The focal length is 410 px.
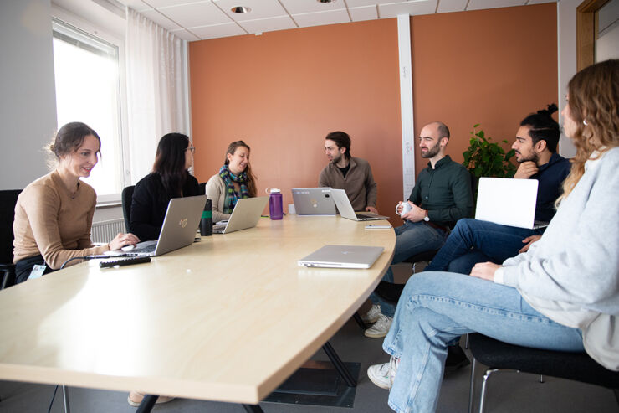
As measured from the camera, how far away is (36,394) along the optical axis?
75.4 inches

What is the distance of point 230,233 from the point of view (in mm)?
2281

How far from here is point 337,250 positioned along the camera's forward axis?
154 cm

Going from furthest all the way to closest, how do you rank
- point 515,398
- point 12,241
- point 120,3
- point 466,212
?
1. point 120,3
2. point 466,212
3. point 12,241
4. point 515,398

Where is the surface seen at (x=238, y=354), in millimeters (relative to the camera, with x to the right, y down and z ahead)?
(-121, 253, 703)

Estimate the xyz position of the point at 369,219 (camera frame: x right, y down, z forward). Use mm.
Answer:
(387, 81, 2666)

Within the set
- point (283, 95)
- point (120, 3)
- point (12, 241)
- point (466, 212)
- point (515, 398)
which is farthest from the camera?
point (283, 95)

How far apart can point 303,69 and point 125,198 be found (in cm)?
307

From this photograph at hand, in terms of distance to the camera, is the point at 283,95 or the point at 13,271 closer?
the point at 13,271

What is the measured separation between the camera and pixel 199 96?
5.27 m

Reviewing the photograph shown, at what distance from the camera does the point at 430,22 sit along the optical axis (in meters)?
4.57

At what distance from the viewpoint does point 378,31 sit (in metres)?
4.70

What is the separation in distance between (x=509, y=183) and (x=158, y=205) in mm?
1958

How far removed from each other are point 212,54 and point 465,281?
15.7 feet

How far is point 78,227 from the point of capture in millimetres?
2152

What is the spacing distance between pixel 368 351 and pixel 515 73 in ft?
11.9

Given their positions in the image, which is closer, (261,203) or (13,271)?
(13,271)

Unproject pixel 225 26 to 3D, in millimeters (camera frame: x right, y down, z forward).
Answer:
(-968, -2072, 4746)

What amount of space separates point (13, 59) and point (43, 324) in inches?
120

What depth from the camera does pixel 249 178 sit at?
3.39 metres

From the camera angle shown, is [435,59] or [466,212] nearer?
[466,212]

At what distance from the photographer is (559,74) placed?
14.2ft

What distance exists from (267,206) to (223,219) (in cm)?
114
